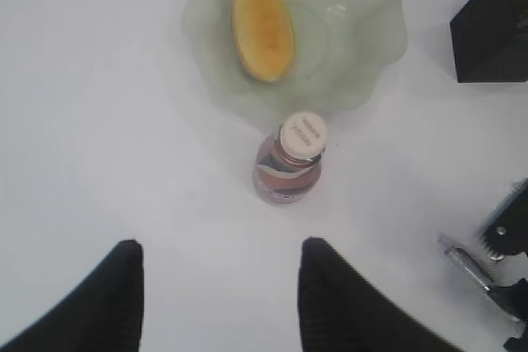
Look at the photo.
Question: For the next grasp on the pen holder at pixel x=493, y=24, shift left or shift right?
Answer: Right, judging by the image.

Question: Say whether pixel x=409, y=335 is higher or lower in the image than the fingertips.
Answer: In the image, pixel x=409, y=335 appears lower than the fingertips.

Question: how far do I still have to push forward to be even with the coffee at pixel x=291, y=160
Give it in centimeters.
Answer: The coffee at pixel x=291, y=160 is 22.3 cm ahead.

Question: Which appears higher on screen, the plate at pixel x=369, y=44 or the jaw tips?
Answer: The plate at pixel x=369, y=44 is higher in the photo.

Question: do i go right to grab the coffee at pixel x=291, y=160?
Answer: yep

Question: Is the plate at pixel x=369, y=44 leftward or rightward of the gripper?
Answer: That's right.

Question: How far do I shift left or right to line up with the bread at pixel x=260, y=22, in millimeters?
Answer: About 41 mm to the right, I think.

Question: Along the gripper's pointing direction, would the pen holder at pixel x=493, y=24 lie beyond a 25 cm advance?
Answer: yep

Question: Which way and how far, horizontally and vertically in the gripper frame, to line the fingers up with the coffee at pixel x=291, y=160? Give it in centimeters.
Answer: You'd move 5.3 cm to the right and 6.4 cm down.

